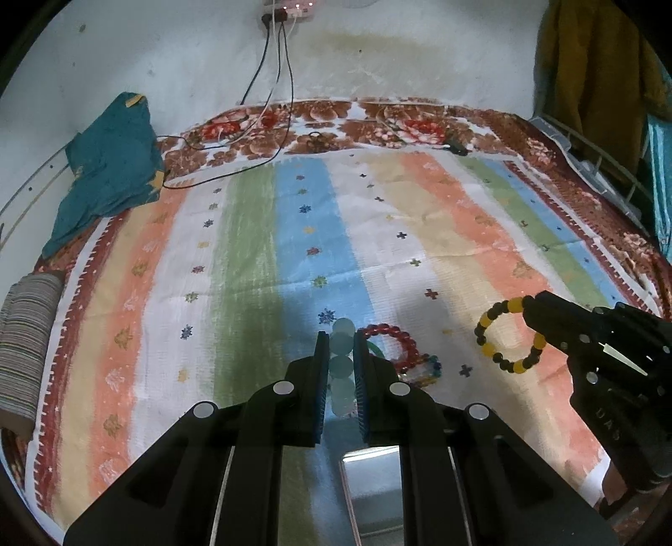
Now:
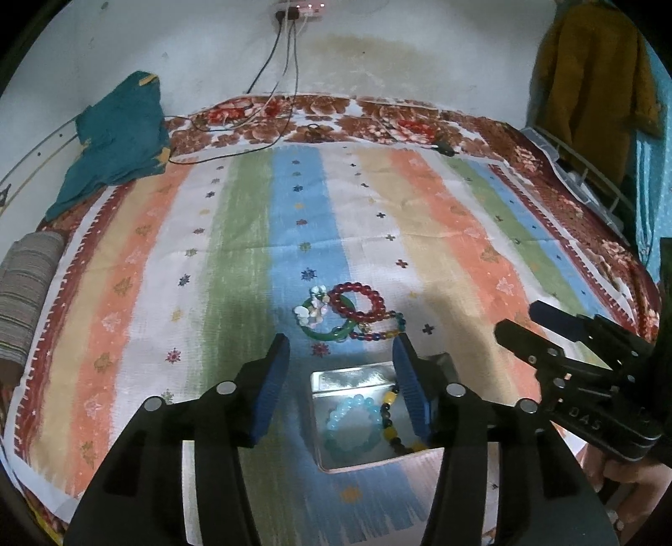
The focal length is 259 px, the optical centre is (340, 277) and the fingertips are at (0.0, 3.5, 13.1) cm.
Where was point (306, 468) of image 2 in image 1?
[342, 536]
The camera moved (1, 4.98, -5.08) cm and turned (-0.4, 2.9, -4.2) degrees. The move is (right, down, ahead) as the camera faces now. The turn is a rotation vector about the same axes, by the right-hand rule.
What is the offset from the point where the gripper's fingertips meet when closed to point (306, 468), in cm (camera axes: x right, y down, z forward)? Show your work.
In image 1: (342, 536)
Lens distortion: too large to triangulate
Depth by eye ≈ 20.0 cm
Right of the camera ≈ -3.3 cm
Down from the camera ≈ 18.7 cm
Offset = (right, down, depth) − fingertips = (-3.3, 18.7, 20.0) − (0.0, 3.5, 13.1) = (-3.3, 15.2, 6.9) cm
Between the fingers? no
